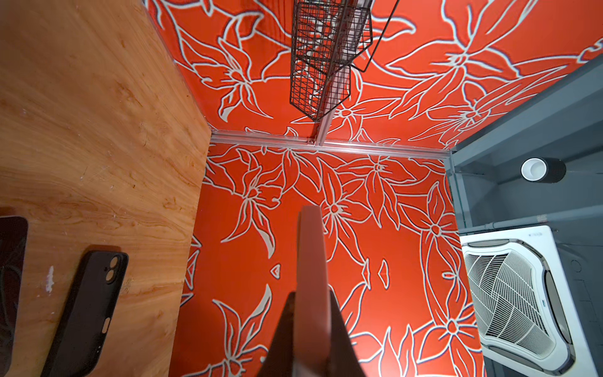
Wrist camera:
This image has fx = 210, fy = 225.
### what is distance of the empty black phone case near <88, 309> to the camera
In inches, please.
11.5

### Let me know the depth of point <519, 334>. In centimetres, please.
151.8

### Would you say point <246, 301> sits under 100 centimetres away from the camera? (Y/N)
Y.

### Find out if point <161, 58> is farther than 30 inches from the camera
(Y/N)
N.

